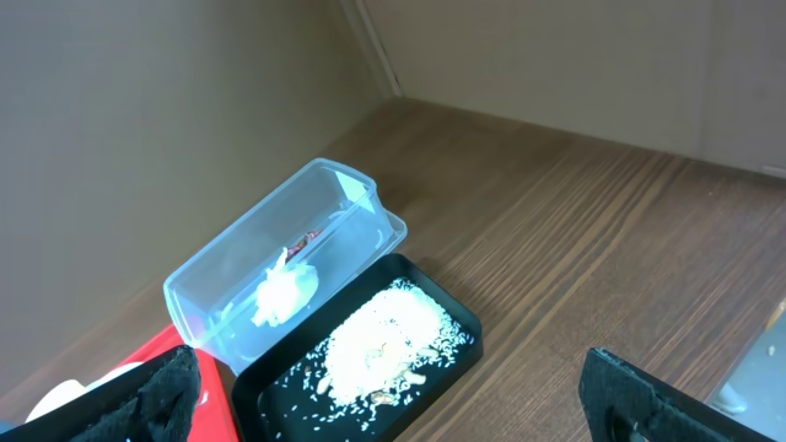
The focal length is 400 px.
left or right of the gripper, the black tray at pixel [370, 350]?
left
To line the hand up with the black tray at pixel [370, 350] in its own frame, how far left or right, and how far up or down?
2.5cm to the left and 26.7cm down
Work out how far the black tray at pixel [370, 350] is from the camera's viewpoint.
47.4cm
